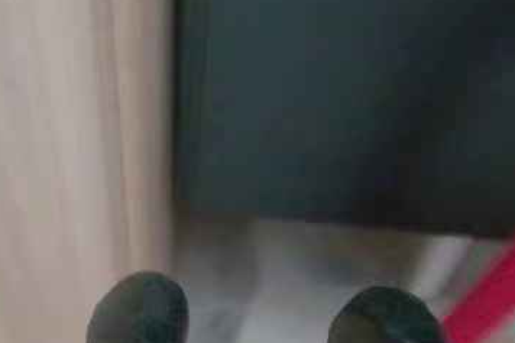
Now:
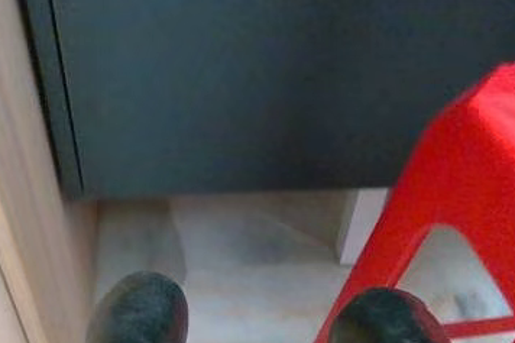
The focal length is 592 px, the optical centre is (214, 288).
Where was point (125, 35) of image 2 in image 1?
[257, 72]
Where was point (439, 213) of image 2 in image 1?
out of view
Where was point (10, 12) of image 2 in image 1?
[164, 44]
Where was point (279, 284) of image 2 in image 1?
hidden
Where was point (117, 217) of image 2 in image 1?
[199, 224]
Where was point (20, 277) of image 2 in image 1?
hidden
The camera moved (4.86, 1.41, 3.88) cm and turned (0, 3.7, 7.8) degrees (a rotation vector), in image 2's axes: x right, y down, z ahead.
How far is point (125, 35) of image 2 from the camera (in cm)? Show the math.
Same point in image 1: (257, 72)
Lens distortion: small
With the camera's turn undone = (257, 72) rotated by (0, -3.7, -7.8) degrees = (189, 71)
Shift in x = 189 - 125 = 64 px
Pixels from centre = 189 - 214 = -25 px
Depth = (focal length * move right - pixels from centre * move ahead) / shift = (592 * 4.86 - (-25) * 3.88) / 64 = (2877.12 - (-97)) / 64 = 2974.12 / 64 = 46.5 cm
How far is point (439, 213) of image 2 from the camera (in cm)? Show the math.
Same point in image 1: out of view, so can't triangulate
Depth ~ 36.1 cm
